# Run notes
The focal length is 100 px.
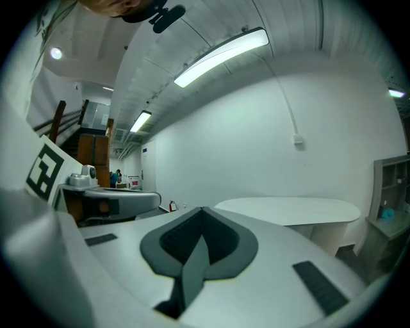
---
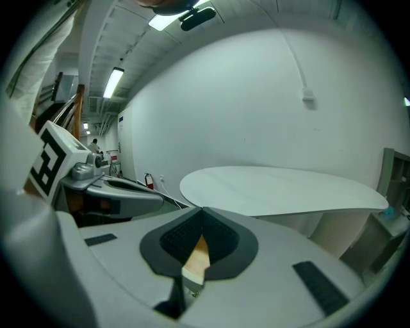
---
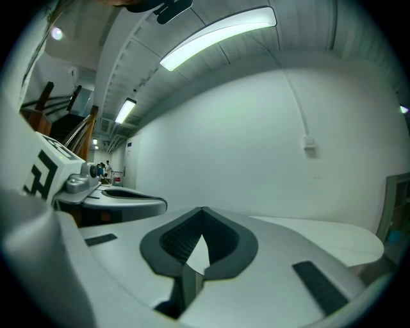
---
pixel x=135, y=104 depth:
5.9ft
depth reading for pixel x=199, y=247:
1.2ft
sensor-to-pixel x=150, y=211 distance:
0.3ft
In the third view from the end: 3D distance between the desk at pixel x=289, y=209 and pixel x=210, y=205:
3.4ft
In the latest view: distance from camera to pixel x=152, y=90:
4.8ft
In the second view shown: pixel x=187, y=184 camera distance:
1.4ft
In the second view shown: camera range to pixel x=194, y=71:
2.8ft
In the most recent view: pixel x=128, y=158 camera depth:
8.3ft
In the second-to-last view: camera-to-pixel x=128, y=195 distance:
0.3ft
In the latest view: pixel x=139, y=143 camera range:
7.1ft
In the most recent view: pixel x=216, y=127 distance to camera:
3.2ft
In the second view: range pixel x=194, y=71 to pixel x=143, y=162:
5.9ft
